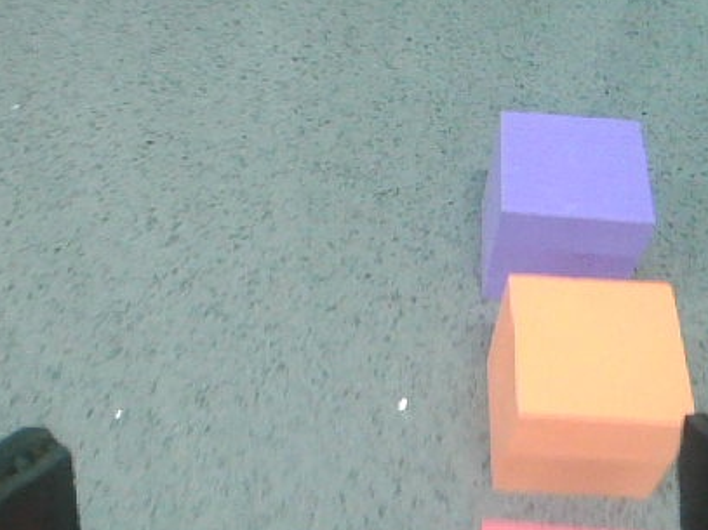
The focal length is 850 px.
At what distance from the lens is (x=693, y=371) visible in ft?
1.17

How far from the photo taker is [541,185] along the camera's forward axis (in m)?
0.34

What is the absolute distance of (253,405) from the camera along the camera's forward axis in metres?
0.34

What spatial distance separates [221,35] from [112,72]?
0.07 metres

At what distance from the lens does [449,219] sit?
40.8 cm

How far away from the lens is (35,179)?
16.57 inches

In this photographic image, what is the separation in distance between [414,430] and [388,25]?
0.871 ft

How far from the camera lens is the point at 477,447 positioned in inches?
13.06

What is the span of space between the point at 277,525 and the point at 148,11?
1.070 ft

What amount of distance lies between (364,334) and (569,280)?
97 mm

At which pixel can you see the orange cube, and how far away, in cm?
(587,381), 28.0 cm

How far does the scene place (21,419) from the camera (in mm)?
338

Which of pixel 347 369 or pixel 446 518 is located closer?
pixel 446 518

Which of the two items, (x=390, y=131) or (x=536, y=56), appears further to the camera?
(x=536, y=56)

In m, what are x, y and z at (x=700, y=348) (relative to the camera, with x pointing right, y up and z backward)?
(0.148, -0.036, -0.362)

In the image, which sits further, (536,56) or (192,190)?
(536,56)

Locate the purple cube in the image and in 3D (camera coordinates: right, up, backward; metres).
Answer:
(566, 202), at (0.084, 0.025, -0.336)

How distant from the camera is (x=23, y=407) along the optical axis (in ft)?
1.12

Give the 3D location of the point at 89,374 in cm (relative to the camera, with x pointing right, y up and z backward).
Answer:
(-10.8, -4.5, -35.2)
